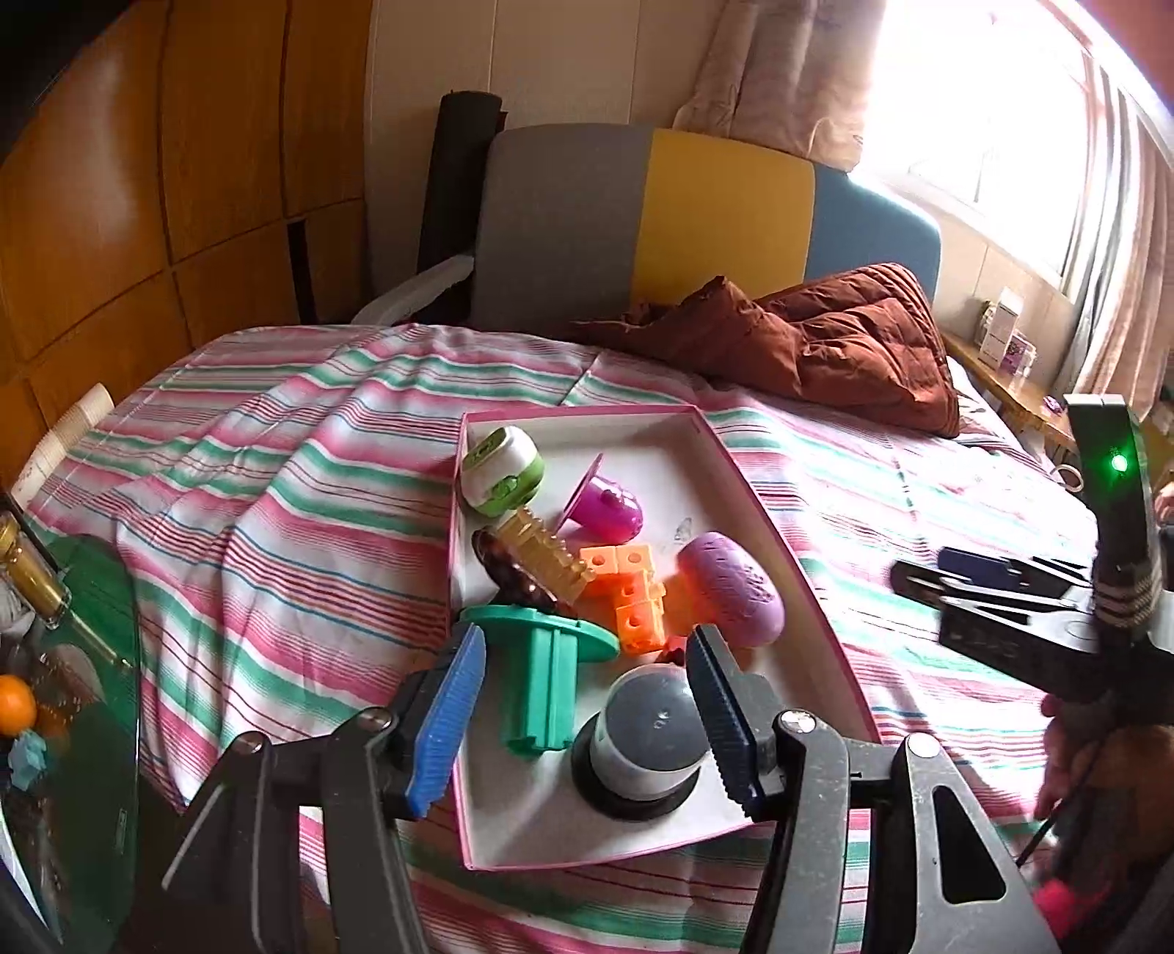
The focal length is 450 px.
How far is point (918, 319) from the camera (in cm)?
49.4
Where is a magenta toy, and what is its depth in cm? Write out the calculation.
Position in the image: (601, 505)
Endpoints: (575, 491), (640, 529)
Size in the image = √((640 - 575)² + (529 - 491)²) = 75 px
True size ≈ 4.5 cm
Distance from the camera = focal length × true size / size in the image = 450 × 4.5 / 75 = 27.0 cm
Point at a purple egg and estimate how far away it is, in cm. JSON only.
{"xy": [723, 574], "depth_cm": 23.1}
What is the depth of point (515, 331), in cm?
100.1
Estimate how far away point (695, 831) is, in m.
0.16
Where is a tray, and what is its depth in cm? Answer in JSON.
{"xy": [519, 809], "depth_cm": 16.1}
